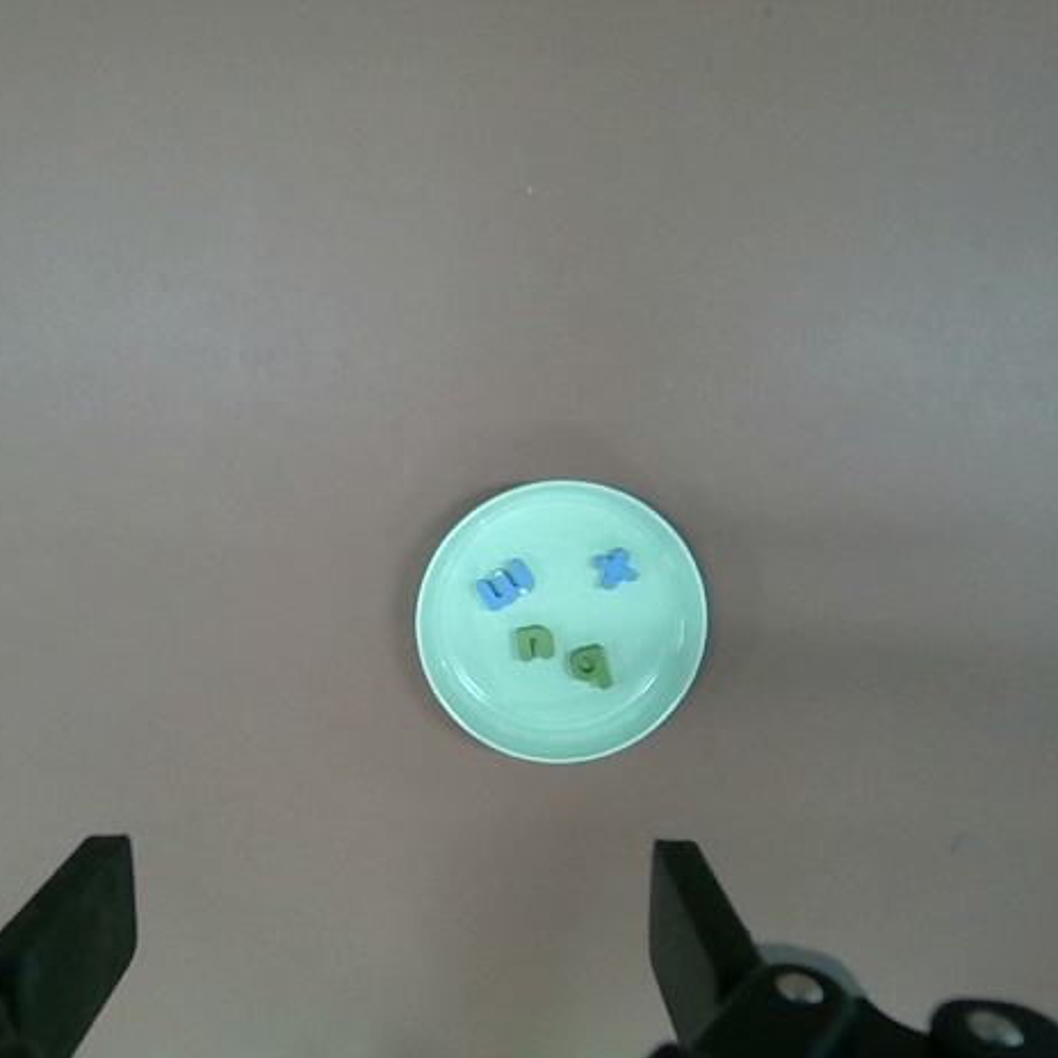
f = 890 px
How far apart, point to point, are the small green letter at pixel column 589, row 660 and the green plate at pixel column 564, row 609? Use inches.
=> 1.6
I'd like to know the width of the green plate. Use inches.
=> 7.9
Please tell me the depth of the green plate as seen from the camera. Use inches.
=> 24.8
